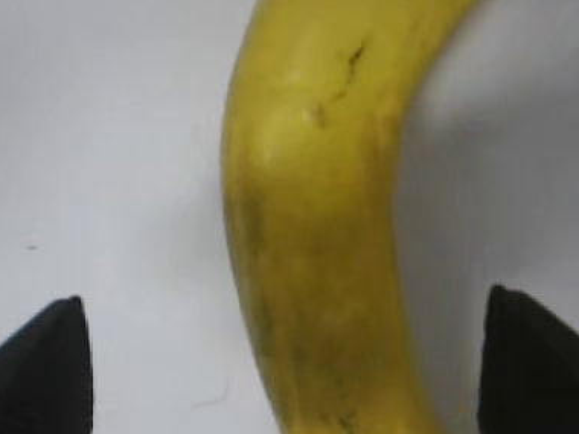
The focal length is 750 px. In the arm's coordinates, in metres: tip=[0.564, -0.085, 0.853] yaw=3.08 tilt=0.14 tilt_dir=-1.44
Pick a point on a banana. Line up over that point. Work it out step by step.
Banana: pixel (317, 203)
Going straight down, the gripper lands at: (285, 307)
Error right in the picture ≈ 0.006 m
Error up in the picture ≈ 0.020 m
Picture right, in the arm's axes = (cos(yaw), sin(yaw)) = (cos(3.08), sin(3.08)) = (-0.998, 0.062)
Picture up, in the arm's axes = (-sin(yaw), cos(yaw)) = (-0.062, -0.998)
Move = error right · picture right + error up · picture up = 0.006 · (-0.998, 0.062) + 0.020 · (-0.062, -0.998) = (-0.007, -0.020) m
Target = tip + move = (0.564, -0.085) + (-0.007, -0.020) = (0.557, -0.105) m
Distance to move = √((-0.007)² + (-0.020)²) = 0.021 m
Lined up before moving (within 0.02 m)? 0.021 ≥ 0.02, so no
